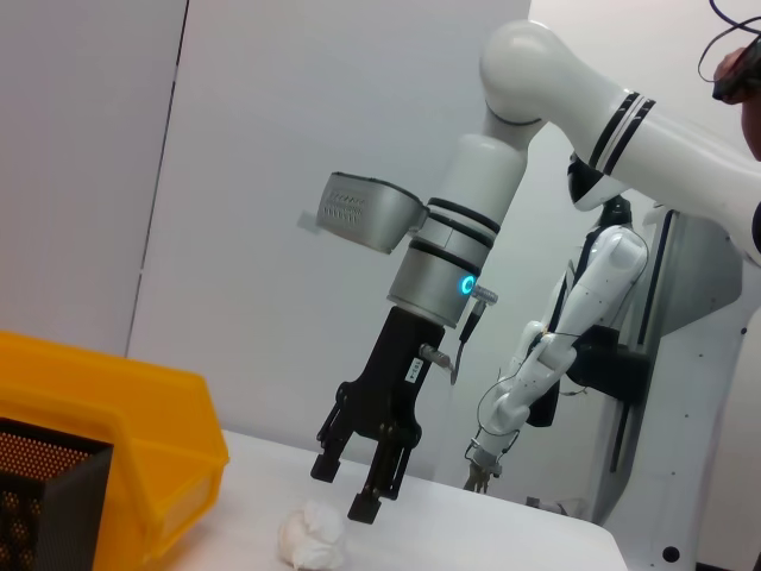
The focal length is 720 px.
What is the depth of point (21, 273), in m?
0.645
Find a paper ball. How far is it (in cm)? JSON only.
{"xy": [310, 535], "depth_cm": 54.0}
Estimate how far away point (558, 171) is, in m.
2.320
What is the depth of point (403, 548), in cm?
59.4
